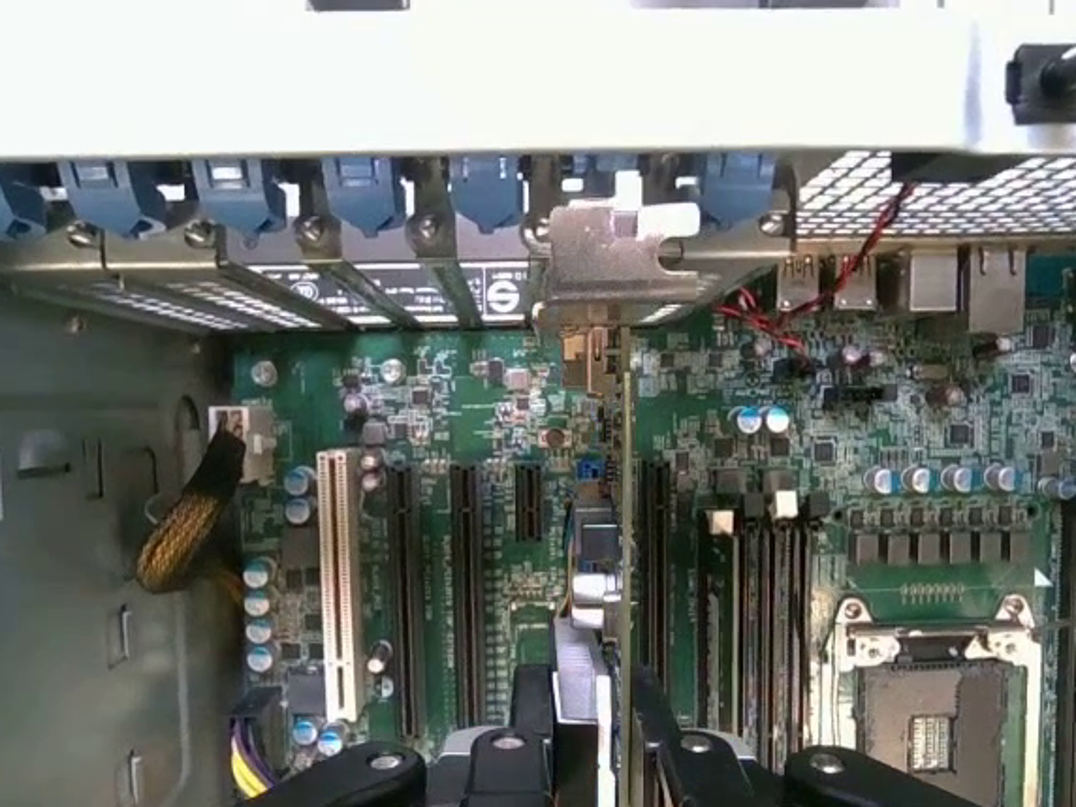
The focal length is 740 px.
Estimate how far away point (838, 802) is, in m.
0.09
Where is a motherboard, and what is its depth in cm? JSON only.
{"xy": [854, 503], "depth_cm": 24.6}
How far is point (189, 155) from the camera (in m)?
0.09
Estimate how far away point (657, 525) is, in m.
0.24
